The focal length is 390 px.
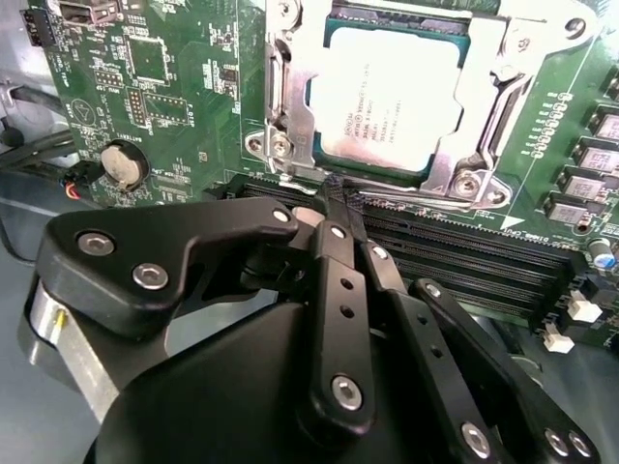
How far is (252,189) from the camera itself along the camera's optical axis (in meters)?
0.164

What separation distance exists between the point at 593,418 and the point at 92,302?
17.4 cm

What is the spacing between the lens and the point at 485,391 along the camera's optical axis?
0.315ft

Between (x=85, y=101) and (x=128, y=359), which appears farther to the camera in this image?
(x=85, y=101)

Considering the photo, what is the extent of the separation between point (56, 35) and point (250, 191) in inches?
3.94

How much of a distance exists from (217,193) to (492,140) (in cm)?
10.4

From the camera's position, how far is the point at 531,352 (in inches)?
6.49

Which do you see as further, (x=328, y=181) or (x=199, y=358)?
(x=328, y=181)

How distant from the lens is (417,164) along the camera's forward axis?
13.3 cm

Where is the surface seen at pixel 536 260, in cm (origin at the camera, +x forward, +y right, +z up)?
(14.8, 8.9, -1.2)

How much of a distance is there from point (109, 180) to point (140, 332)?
15.0 centimetres

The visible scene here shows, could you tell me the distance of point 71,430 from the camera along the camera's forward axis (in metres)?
0.130

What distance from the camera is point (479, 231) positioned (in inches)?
5.90

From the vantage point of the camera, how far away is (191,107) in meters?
0.155

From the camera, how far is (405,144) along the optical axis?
0.425 feet

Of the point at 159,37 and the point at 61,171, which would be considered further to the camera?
the point at 61,171

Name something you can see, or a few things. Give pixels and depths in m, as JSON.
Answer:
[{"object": "cpu cover", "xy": [291, 105], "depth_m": 0.134}, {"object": "green motherboard", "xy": [163, 87], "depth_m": 0.153}]

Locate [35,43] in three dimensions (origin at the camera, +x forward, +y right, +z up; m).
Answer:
(0.151, -0.109, 0.075)
